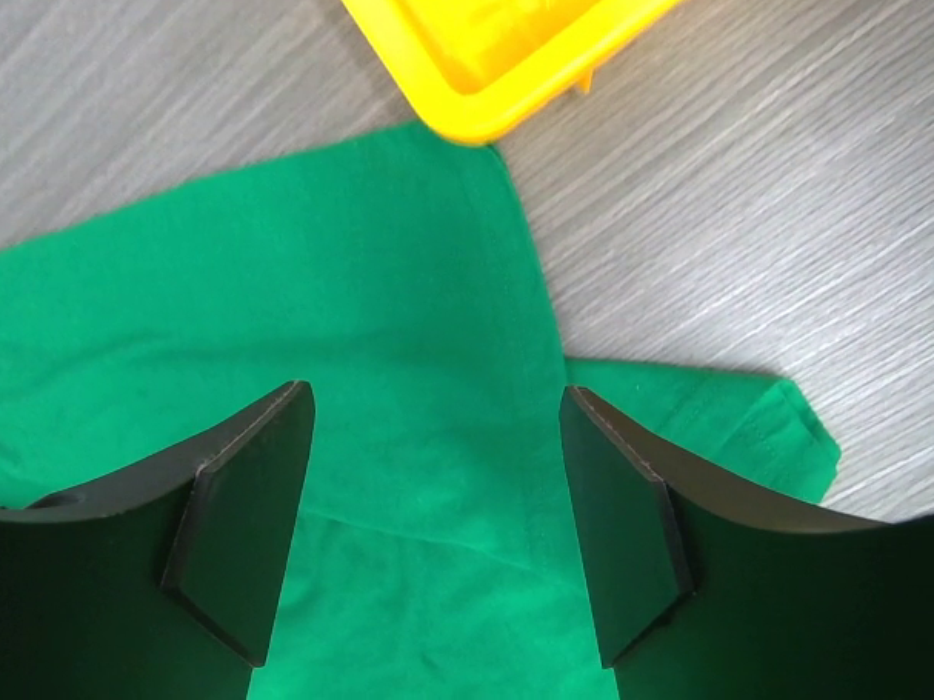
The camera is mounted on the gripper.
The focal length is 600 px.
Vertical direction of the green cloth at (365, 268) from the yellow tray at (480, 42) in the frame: down
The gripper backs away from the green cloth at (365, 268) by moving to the right.
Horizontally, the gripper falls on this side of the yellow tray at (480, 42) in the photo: left
